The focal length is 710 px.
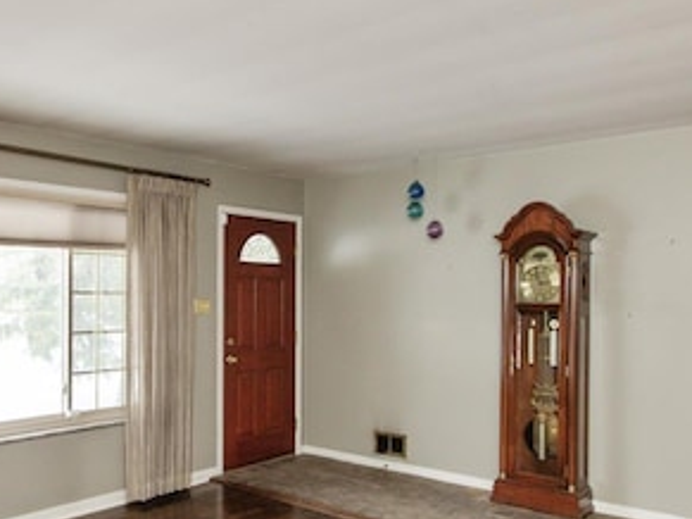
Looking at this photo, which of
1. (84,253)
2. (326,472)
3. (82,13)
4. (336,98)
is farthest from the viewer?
(326,472)

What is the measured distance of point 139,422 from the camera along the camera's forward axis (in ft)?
14.9

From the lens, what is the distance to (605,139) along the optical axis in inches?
195

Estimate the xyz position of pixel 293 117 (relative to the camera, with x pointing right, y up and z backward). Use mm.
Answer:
(-324, 801, -4143)

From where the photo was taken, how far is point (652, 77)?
366cm

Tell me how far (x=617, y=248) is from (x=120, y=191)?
325cm

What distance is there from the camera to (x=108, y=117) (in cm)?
400

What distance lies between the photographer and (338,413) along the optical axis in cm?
603

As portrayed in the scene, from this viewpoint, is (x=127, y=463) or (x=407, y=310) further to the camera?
(x=407, y=310)

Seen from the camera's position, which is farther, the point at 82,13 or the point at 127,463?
the point at 127,463

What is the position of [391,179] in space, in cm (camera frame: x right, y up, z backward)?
(32, 62, -589)

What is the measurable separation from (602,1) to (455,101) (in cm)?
127

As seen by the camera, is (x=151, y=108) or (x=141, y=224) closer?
(x=151, y=108)

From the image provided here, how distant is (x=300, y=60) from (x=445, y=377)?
306 centimetres

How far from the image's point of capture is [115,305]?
4.70m

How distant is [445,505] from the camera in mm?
4761

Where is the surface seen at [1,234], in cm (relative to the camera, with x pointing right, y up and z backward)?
(-207, 16, -399)

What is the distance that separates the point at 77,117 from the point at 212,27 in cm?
161

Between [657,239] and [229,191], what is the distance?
116 inches

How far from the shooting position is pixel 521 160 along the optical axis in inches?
207

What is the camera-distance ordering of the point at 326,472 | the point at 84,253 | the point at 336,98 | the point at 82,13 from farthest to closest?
the point at 326,472 → the point at 84,253 → the point at 336,98 → the point at 82,13

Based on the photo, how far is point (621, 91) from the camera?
12.7 ft

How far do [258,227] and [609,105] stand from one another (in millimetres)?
2752
